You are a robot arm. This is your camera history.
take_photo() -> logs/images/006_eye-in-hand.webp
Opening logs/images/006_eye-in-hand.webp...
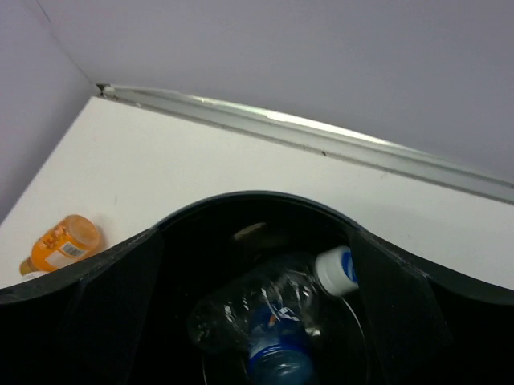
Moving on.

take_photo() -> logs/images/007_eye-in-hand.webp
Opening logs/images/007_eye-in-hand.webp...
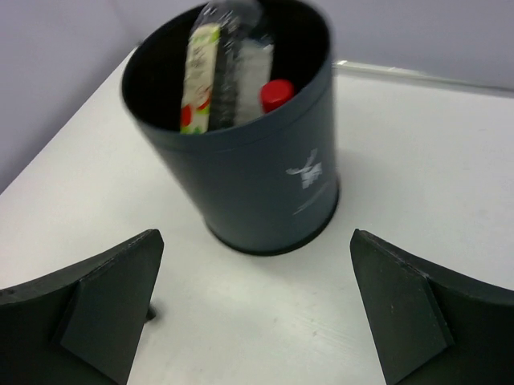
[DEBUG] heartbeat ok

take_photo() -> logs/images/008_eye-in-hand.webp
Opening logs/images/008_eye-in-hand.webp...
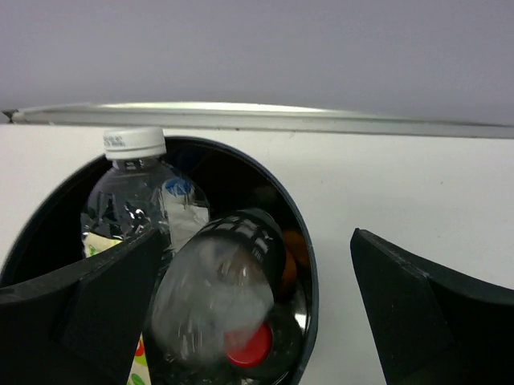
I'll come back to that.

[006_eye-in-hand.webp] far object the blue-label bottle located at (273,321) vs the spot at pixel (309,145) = The spot at pixel (309,145)
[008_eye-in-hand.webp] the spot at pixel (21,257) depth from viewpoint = 23 cm
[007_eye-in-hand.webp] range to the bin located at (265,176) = 30 cm
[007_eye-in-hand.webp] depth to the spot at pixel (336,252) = 44 cm
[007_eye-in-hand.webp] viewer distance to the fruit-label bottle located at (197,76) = 33 cm
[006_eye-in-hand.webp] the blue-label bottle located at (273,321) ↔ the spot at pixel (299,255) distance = 7 cm
